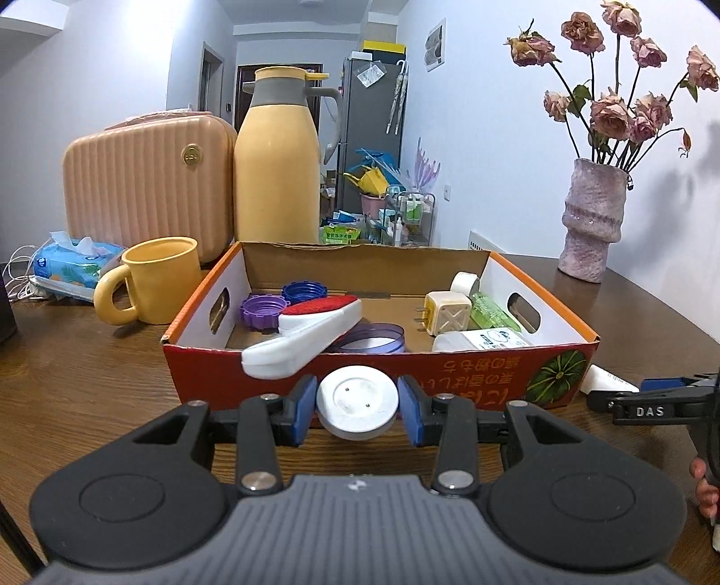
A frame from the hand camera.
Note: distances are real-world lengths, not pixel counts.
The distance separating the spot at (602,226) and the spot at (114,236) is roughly 86.0cm.
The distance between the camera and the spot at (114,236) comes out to 42.9cm.
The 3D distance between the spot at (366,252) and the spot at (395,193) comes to 195.0cm.
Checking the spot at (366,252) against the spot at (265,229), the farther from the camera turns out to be the spot at (265,229).
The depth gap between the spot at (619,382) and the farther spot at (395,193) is 198.4cm.
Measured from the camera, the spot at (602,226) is 50.9cm away.
